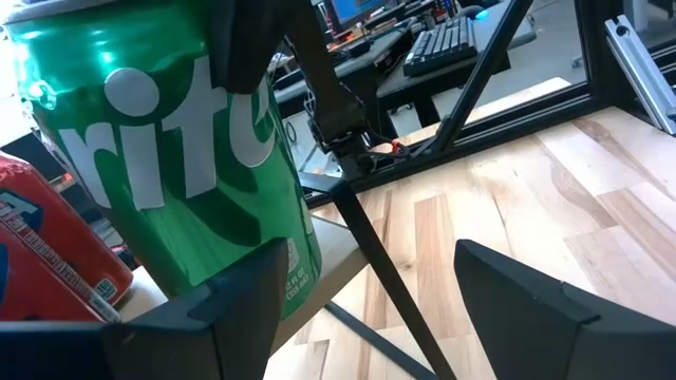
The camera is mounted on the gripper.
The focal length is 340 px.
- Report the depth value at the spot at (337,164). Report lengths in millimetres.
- 554mm.
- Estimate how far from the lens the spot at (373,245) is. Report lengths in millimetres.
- 163mm.
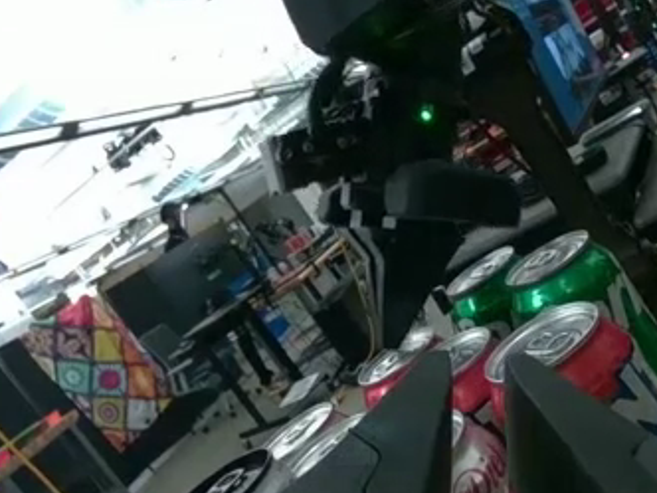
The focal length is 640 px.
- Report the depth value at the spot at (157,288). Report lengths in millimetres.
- 4593mm.
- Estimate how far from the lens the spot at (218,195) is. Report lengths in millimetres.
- 5047mm.
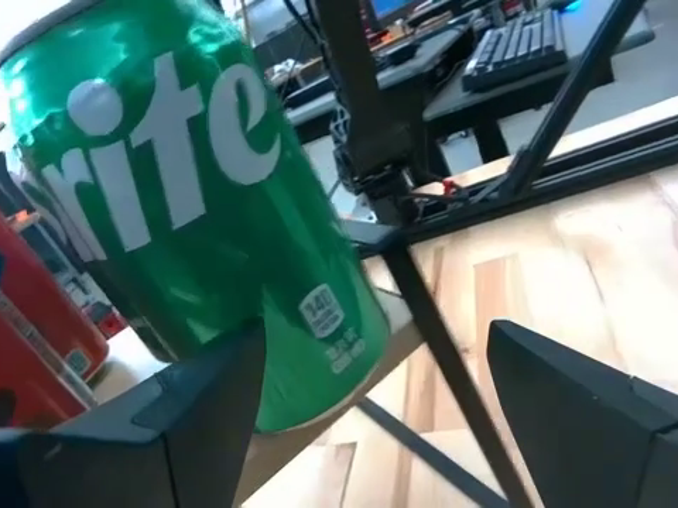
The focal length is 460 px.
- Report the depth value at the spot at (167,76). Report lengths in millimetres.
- 96mm.
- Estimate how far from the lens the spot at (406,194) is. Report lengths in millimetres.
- 540mm.
